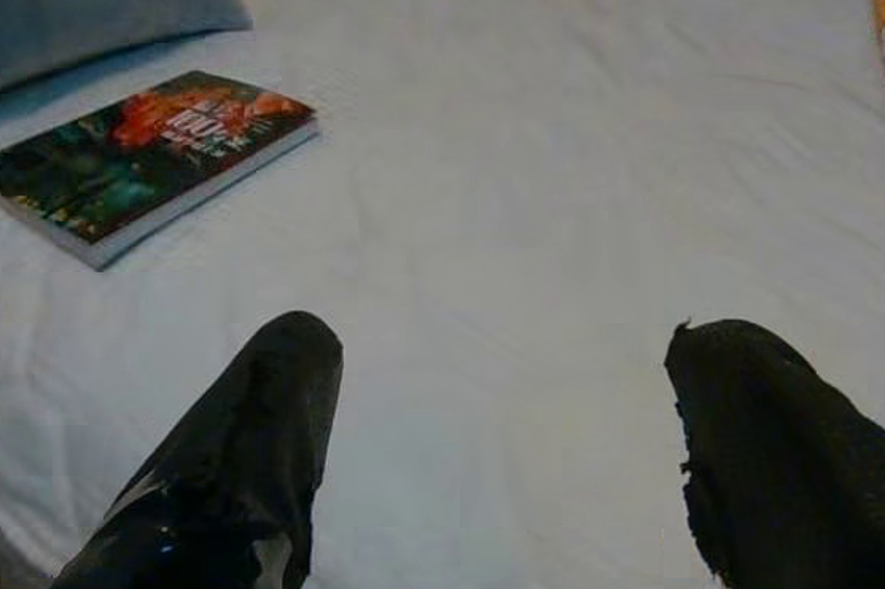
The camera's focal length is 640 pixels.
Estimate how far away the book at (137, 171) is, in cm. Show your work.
Actual size ≈ 20.6 cm
Opposite edges: (21, 221), (301, 102)
Apparent size = √((301 − 21)² + (221 − 102)²) = 304 px
Distance from the camera = focal length × actual size ÷ apparent size = 640 × 20.6 ÷ 304 = 43.4 cm
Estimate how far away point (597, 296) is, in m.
0.382
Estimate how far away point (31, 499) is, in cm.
32.5
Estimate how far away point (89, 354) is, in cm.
34.0
